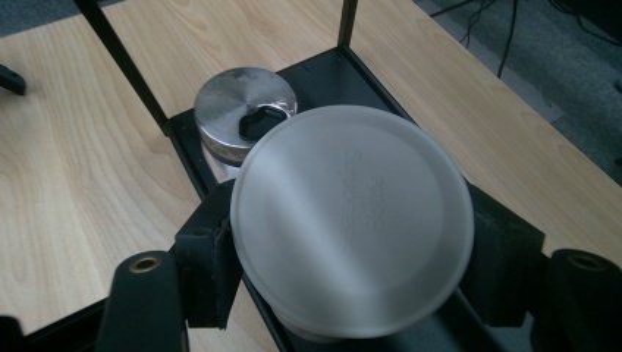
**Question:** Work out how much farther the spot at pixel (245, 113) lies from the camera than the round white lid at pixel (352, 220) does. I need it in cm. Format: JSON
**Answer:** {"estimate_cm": 9.6}

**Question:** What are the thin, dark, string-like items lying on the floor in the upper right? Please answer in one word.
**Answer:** Cables

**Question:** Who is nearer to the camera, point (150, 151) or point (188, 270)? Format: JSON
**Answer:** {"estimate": "point (188, 270)"}

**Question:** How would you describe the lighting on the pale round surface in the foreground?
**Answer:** The lighting is soft and rather dim, with a diffuse bright streak across the pale surface.

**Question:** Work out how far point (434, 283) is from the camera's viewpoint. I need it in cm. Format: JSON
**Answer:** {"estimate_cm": 6.7}

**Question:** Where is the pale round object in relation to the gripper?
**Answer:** The pale round object is held between the two black jaws of the gripper.

